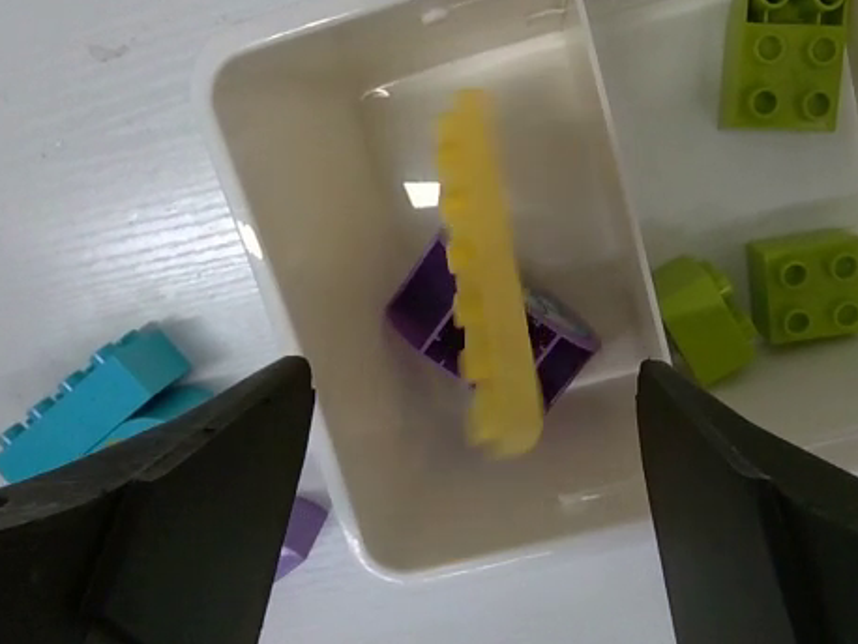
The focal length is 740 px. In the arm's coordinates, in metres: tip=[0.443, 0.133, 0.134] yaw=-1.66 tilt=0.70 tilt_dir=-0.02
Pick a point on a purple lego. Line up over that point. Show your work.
Purple lego: at (306, 532)
Where the gripper would land: (481, 347)
Error right in the picture ≈ -0.072 m
Error up in the picture ≈ -0.092 m
Picture right, in the arm's axes = (cos(yaw), sin(yaw)) = (cos(-1.66), sin(-1.66)) = (-0.089, -0.996)
Picture up, in the arm's axes = (-sin(yaw), cos(yaw)) = (0.996, -0.089)
Move = error right · picture right + error up · picture up = -0.072 · (-0.089, -0.996) + (-0.092) · (0.996, -0.089) = (-0.085, 0.080) m
Goal = tip + move = (0.443, 0.133) + (-0.085, 0.080) = (0.358, 0.213) m
Distance to move = √((-0.085)² + 0.080²) = 0.117 m
Lined up before moving (within 0.02 m)? 0.117 ≥ 0.02, so no
